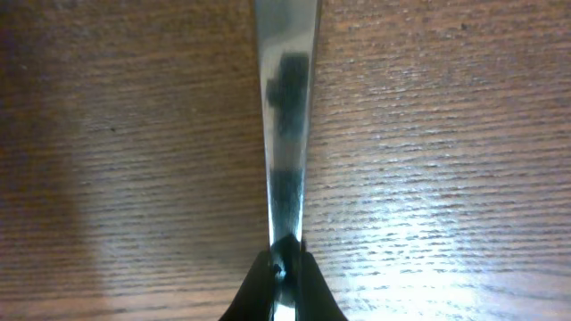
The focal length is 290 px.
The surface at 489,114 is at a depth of 8.6 cm.
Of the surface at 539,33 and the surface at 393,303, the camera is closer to the surface at 539,33.
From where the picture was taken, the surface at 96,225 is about 9.5 cm away.
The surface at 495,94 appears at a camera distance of 8.5 cm.
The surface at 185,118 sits 8.5 cm from the camera.
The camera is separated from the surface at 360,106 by 8.5 cm.
